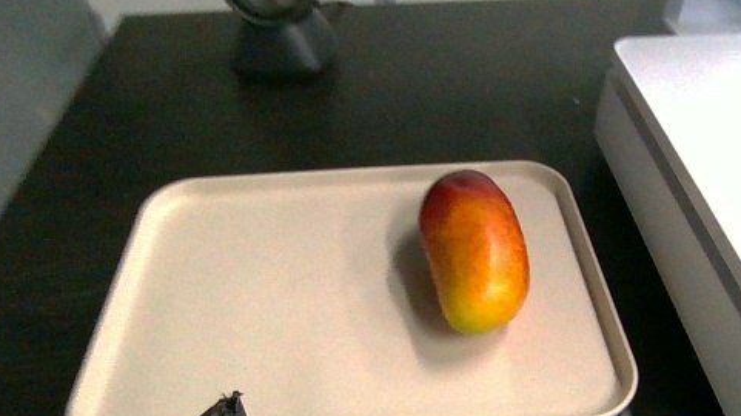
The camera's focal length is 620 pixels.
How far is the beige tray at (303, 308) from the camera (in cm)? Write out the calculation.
Physical size: about 30.1 cm
Opposite edges: (99, 324), (604, 286)
Size in pixels = sqrt((604 - 99)^2 + (324 - 286)^2) = 506 px
Distance from the camera = focal length * physical size / size in pixels = 620 * 30.1 / 506 = 36.9 cm
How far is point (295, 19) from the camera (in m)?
0.544
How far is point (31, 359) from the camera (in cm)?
35.8
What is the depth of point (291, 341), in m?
0.364
